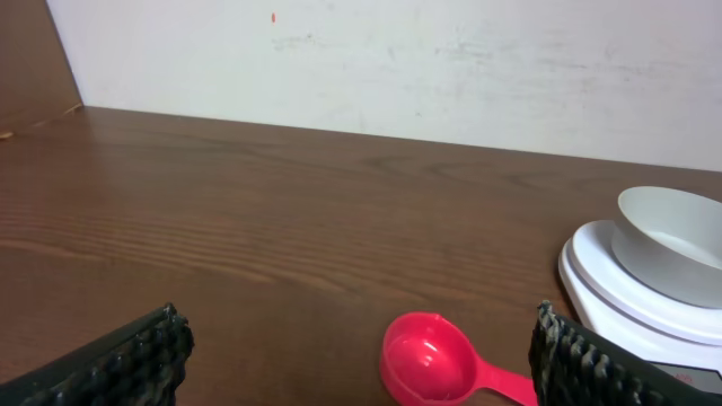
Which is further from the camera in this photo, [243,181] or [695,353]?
[243,181]

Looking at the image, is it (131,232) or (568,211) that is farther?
(568,211)

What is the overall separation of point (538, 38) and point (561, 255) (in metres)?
0.316

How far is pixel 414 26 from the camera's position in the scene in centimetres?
50.2

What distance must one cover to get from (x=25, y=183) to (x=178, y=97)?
9.42 inches

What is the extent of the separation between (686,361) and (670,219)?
0.128m

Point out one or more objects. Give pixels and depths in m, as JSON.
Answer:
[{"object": "white wall", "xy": [395, 56], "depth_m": 0.525}]

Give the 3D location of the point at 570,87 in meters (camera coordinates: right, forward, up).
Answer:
(0.302, 0.530, 0.170)

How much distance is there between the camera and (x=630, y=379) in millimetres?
65

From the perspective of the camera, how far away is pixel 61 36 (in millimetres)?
544

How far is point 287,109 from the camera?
580mm

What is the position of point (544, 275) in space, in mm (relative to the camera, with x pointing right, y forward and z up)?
(174, 350, -69)

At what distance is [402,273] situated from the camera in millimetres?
338

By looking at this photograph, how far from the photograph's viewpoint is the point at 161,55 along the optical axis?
21.54 inches

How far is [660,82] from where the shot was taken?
519mm

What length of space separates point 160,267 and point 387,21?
41.4 cm

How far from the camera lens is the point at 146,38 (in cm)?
53.6

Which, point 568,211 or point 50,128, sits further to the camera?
point 50,128
